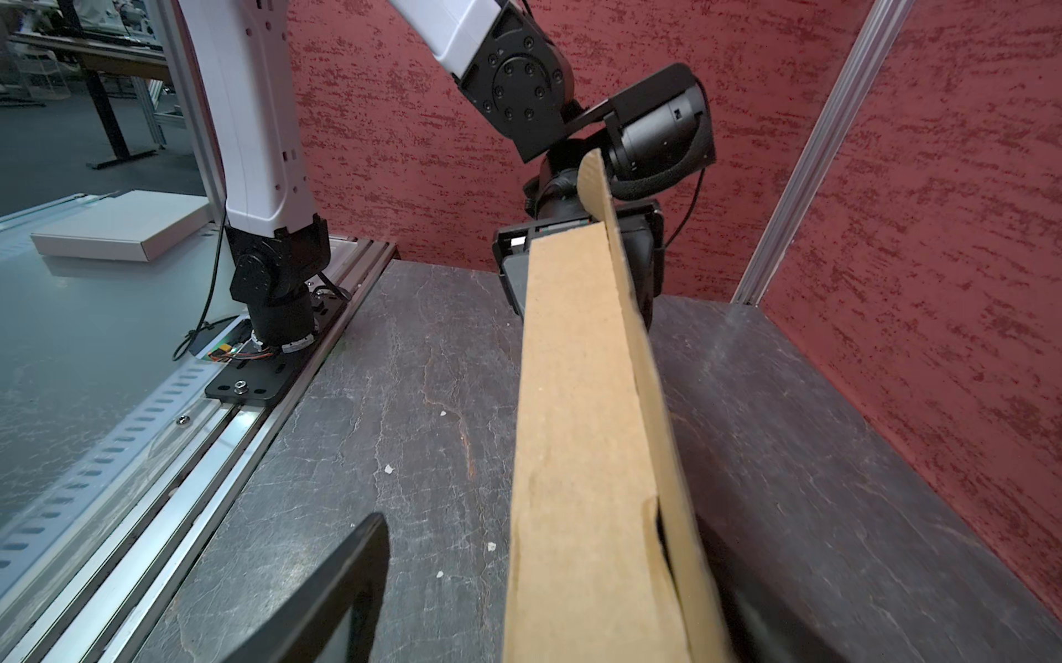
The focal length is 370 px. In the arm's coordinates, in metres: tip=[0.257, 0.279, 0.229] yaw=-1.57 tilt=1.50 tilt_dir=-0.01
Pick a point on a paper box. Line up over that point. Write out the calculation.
Paper box: pixel (574, 402)
Spot straight below the gripper: (520, 534)
Error right in the picture ≈ 0.012 m
Error up in the picture ≈ 0.024 m
Picture right, in the arm's axes = (cos(yaw), sin(yaw)) = (cos(-1.57), sin(-1.57)) = (0.001, -1.000)
Picture up, in the arm's axes = (-sin(yaw), cos(yaw)) = (1.000, 0.001)
Move = error right · picture right + error up · picture up = 0.012 · (0.001, -1.000) + 0.024 · (1.000, 0.001) = (0.024, -0.012) m
Target = tip + move = (0.257, 0.279) + (0.024, -0.012) = (0.281, 0.267) m
Length of the move = √(0.024² + (-0.012)²) = 0.027 m
Lined up before the move (within 0.02 m)? 0.027 ≥ 0.02, so no
